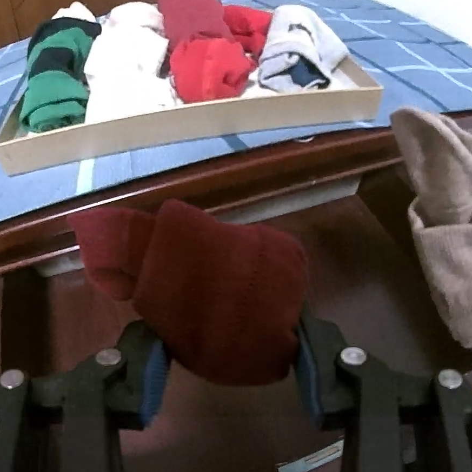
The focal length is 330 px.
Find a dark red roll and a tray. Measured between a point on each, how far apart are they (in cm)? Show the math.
Dark red roll: at (214, 285), depth ≈ 9.1 cm
Tray: at (187, 126), depth ≈ 22.5 cm
Gap across the image ≈ 8.5 cm
Depth gap = 22.5 − 9.1 = 13.4 cm
Distance = √(gap across the image² + depth gap²) = √(8.5² + 13.4²) = 15.9 cm
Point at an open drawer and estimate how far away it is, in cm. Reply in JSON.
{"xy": [354, 274], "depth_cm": 33.0}
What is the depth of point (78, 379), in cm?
6.8
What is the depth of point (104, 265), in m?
0.105
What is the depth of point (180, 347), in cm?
9.1
